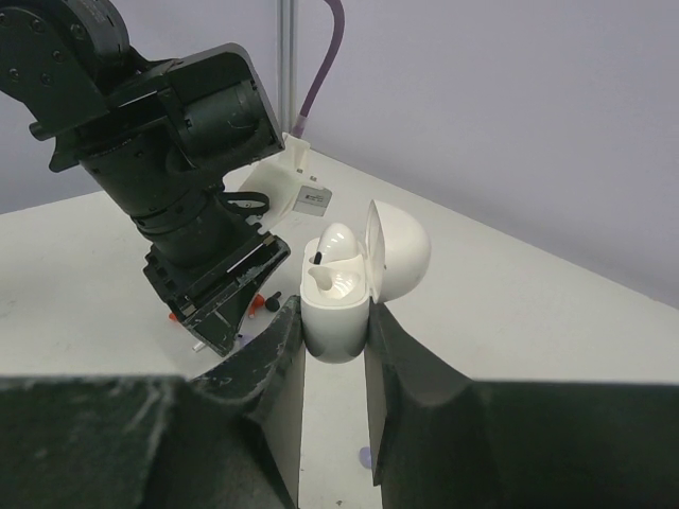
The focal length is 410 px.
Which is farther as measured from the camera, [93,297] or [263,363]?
[93,297]

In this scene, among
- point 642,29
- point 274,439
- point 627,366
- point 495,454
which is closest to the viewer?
point 495,454

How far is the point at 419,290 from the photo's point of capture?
49.5 centimetres

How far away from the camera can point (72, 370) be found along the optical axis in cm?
35.7

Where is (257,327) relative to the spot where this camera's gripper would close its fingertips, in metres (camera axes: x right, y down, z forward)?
(-0.084, 0.054, 0.272)

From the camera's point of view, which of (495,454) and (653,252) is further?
(653,252)

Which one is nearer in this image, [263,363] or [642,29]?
[263,363]

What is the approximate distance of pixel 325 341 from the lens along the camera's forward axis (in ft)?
0.391

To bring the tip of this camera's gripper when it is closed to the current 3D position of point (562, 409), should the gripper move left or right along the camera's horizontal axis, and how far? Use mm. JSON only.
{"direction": "right", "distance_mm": 19}

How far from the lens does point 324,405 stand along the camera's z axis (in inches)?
13.76

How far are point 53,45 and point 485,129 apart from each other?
1.851 ft

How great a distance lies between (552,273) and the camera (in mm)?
550

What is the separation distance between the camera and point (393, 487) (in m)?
0.078

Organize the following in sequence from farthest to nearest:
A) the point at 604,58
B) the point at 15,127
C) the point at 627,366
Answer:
1. the point at 15,127
2. the point at 604,58
3. the point at 627,366

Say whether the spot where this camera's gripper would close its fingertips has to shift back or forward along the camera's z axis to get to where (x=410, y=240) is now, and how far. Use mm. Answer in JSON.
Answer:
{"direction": "back", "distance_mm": 31}

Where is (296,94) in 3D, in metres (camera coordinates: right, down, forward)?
(-0.097, -0.352, 0.892)

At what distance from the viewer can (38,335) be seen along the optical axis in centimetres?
38.8

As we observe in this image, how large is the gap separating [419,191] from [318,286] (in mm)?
657

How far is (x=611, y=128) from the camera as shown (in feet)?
1.670

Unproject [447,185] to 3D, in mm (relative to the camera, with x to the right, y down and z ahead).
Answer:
(181, -124, 705)

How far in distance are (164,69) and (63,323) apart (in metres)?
0.300

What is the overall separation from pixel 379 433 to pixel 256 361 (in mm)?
35

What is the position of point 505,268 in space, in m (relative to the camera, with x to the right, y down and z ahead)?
(0.219, 0.015, 0.548)

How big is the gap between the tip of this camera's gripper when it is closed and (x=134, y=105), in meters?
0.172

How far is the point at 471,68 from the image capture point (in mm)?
607

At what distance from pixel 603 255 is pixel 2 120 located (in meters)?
0.875

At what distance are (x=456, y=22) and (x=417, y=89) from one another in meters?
0.114
